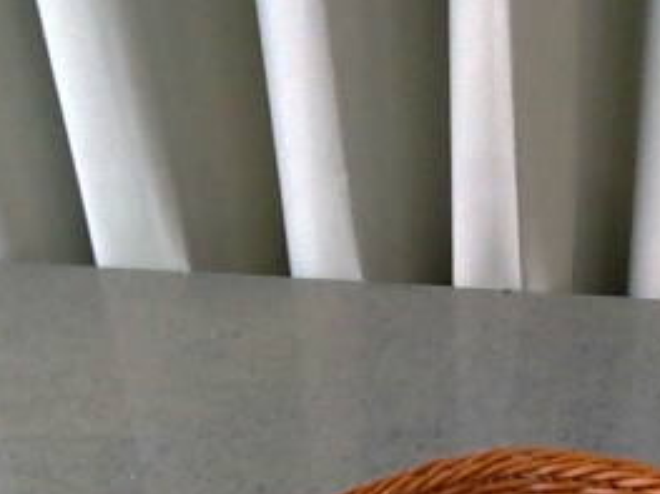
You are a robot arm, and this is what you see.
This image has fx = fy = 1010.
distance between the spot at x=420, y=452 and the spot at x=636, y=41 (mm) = 304
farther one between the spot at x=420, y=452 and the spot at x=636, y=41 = spot at x=636, y=41
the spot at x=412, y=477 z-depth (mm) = 399
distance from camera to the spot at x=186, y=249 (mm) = 762
